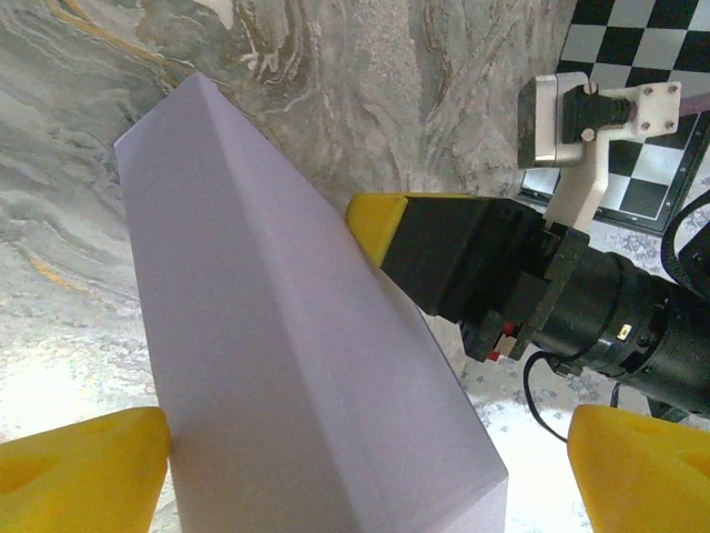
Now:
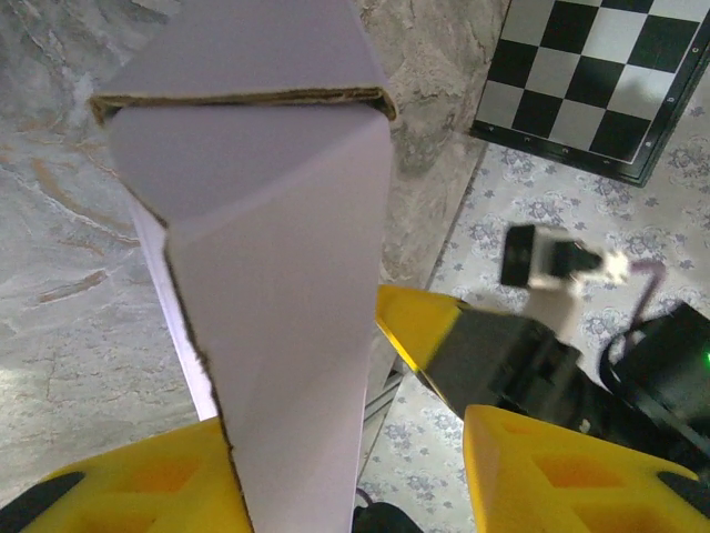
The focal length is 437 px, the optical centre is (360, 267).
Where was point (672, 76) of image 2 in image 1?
[682, 151]
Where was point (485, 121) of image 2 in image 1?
[530, 188]
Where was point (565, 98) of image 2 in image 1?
hidden
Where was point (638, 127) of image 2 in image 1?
[658, 191]
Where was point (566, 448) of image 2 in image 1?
on the gripper
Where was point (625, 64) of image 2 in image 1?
[643, 144]
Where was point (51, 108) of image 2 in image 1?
[325, 165]
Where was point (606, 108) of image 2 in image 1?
[630, 176]
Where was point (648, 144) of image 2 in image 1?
[668, 204]
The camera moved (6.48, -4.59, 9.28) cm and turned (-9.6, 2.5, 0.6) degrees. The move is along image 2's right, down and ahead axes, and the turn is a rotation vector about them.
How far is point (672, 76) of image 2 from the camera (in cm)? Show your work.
Match in image 1: (682, 151)
Lens distortion: small
With the camera's turn undone = (682, 151) rotated by (9.6, -2.5, -0.6) degrees = (670, 70)
Disparity in y = 70 − 76 = -6 px, too small to triangulate
Estimated depth ≈ 37.5 cm
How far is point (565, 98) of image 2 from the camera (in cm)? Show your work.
Match in image 1: hidden, so can't triangulate
Estimated depth ≈ 42.3 cm
